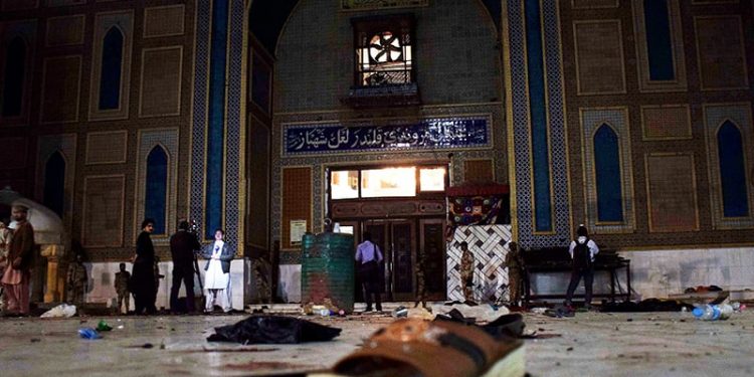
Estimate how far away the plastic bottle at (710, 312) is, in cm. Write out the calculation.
Endpoints: (691, 312), (733, 312)
Actual size ≈ 37.0 cm
Size in the image = 733 - 691 = 42 px
Focal length ≈ 710 px
Distance from the camera = focal length · actual size / size in the image = 710 · 37.0 / 42 = 625.5 cm
